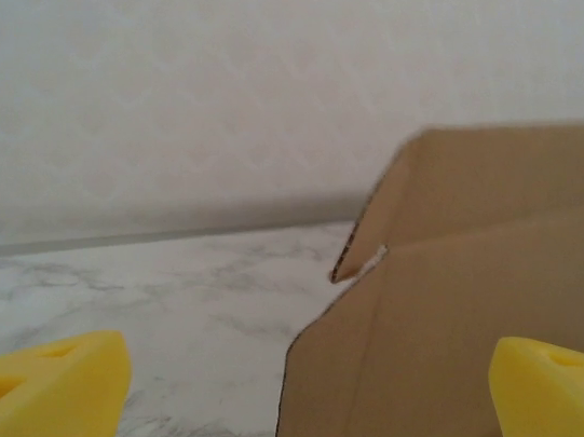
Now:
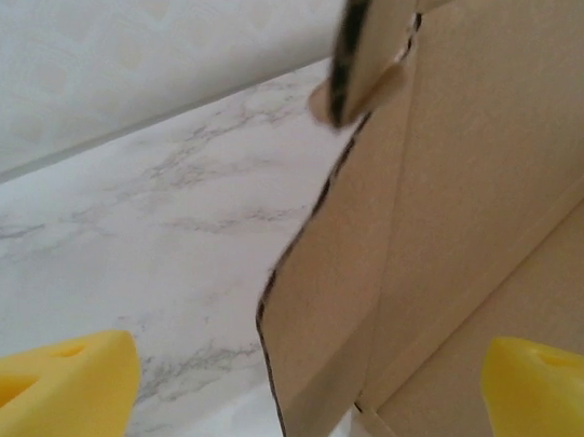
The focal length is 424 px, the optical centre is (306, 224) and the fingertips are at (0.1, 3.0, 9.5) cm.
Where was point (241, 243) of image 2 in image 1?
[264, 348]
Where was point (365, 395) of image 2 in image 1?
out of view
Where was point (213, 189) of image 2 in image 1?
[256, 299]
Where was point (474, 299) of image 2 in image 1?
out of view
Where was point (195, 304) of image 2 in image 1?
[215, 386]
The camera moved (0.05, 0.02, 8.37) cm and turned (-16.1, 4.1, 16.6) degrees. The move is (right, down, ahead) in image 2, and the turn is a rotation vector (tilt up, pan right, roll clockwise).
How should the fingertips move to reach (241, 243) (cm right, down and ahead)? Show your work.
Match in image 1: (264, 348)
Lens distortion: small, but the shift is too small to rely on once the turn is undone
Depth by eye ≈ 29.4 cm
Right of the camera = (x - centre x) * depth / focal length = (241 - 306) * 29.4 / 424 = -4.5 cm
Down from the camera = (y - centre y) * depth / focal length = (243 - 224) * 29.4 / 424 = 1.3 cm
Offset = (right, down, depth) - fingertips = (-4.5, 1.3, 29.4) - (0.1, 3.0, 9.5) = (-4.6, -1.7, 19.9) cm
Between the fingers? no
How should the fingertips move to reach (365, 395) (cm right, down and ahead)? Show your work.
Match in image 1: out of view, so can't triangulate
Depth by eye ≈ 19.6 cm
Right of the camera = (x - centre x) * depth / focal length = (365 - 306) * 19.6 / 424 = 2.7 cm
Down from the camera = (y - centre y) * depth / focal length = (395 - 224) * 19.6 / 424 = 7.9 cm
Offset = (right, down, depth) - fingertips = (2.7, 7.9, 19.6) - (0.1, 3.0, 9.5) = (2.6, 4.9, 10.1) cm
Between the fingers? no
